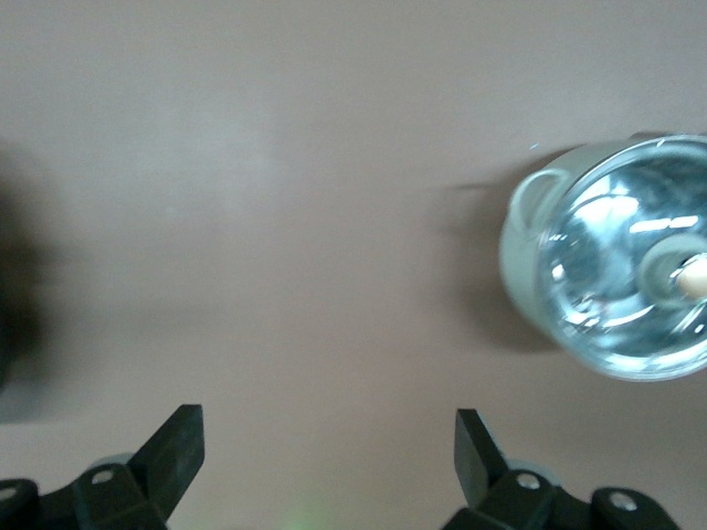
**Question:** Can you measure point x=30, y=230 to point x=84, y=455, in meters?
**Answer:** approximately 0.346 m

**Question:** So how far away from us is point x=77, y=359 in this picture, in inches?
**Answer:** approximately 24.2 in

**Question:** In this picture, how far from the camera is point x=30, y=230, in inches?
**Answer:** approximately 22.7 in

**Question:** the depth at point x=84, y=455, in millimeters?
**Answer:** approximately 647 mm

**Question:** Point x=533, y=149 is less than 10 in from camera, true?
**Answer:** no

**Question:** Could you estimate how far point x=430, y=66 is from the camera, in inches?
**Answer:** approximately 20.1 in

